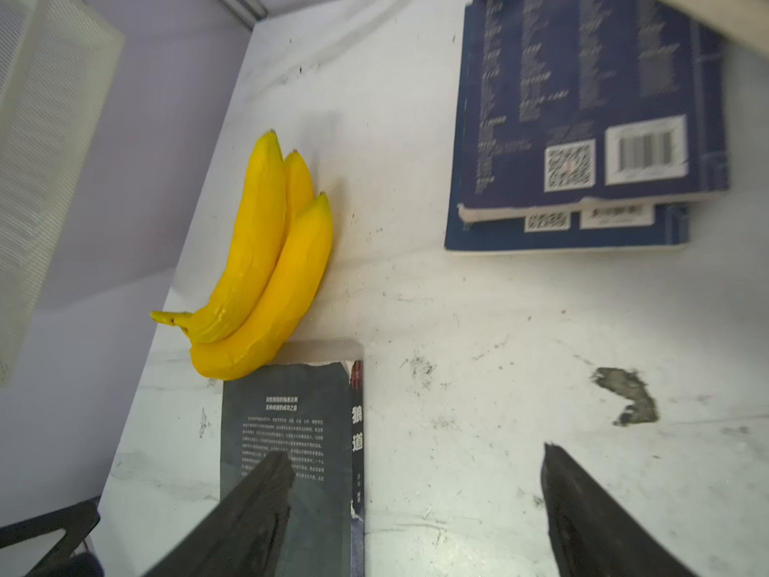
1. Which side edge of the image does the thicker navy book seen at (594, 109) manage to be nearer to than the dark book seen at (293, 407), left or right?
Right.
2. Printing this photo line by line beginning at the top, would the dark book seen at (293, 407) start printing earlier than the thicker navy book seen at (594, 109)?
No.
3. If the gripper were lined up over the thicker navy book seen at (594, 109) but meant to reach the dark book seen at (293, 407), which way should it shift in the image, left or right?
Left.
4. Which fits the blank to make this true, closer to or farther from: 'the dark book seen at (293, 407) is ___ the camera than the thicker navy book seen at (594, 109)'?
Farther from.
